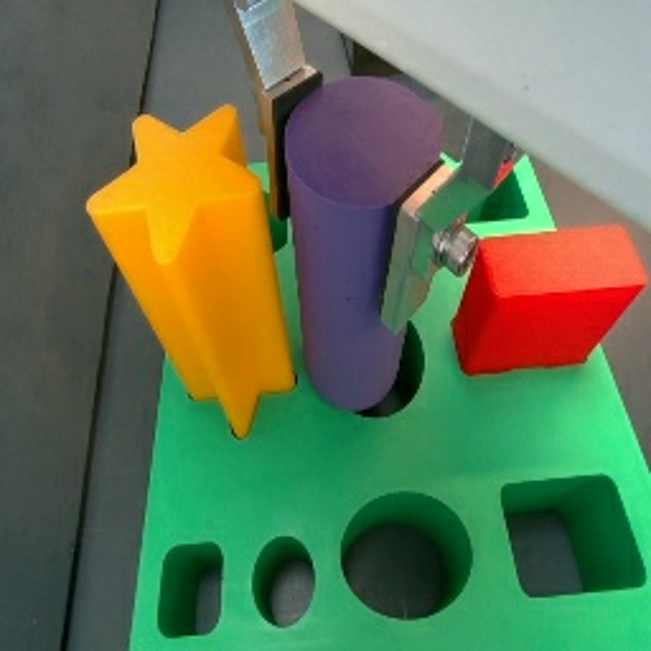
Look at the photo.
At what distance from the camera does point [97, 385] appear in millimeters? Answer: ~267 mm
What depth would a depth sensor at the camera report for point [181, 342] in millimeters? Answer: ~167 mm
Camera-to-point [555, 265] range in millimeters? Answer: ~163 mm
